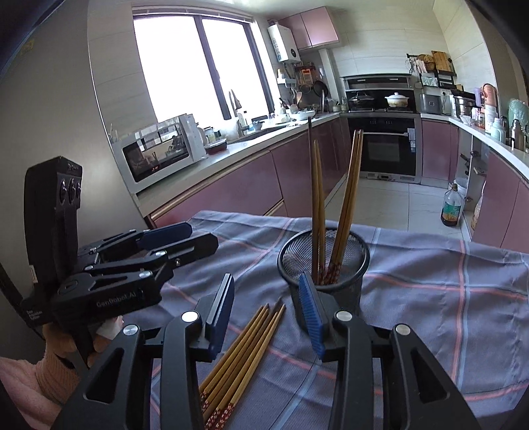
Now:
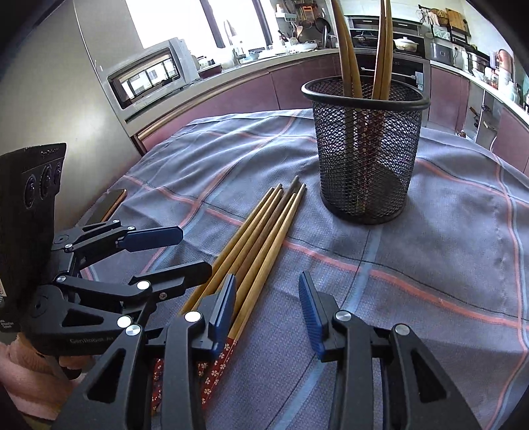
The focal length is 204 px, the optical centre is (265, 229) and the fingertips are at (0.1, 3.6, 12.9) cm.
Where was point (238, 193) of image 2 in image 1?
[238, 307]
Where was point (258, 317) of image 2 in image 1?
[249, 392]
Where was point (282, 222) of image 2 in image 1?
[266, 334]
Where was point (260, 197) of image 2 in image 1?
[253, 313]
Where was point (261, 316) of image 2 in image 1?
[250, 391]
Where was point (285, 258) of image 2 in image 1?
[266, 358]
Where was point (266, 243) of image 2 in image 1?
[255, 349]
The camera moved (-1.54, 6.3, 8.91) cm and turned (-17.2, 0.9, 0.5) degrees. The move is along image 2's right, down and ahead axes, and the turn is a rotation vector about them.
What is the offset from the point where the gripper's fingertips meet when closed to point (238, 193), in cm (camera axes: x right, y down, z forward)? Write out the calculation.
Match in image 1: (238, 307)
Lens distortion: too large to triangulate
Depth by eye ≈ 20.6 cm
Right of the camera = (x - centre x) · depth / focal length = (238 - 265) · 20.6 / 204 = -2.7 cm
Down from the camera = (y - centre y) · depth / focal length = (193 - 229) · 20.6 / 204 = -3.6 cm
From the fingertips = (right, down, depth) - fingertips = (-2.7, -3.6, 20.6) - (0.1, 3.6, 12.9) = (-2.8, -7.2, 7.7) cm
Is that point where the fingertips would close? no
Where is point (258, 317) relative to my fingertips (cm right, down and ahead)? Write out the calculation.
Match in image 1: (249, 392)
Lens distortion: too large to triangulate
Depth by eye ≈ 12.4 cm
Right of the camera ≈ -0.5 cm
Down from the camera ≈ 5.8 cm
From the fingertips = (right, down, depth) - fingertips = (-0.5, 5.8, 12.4) - (0.1, 3.6, 12.9) = (-0.6, 2.2, -0.5) cm
Is that point where the fingertips would close? no
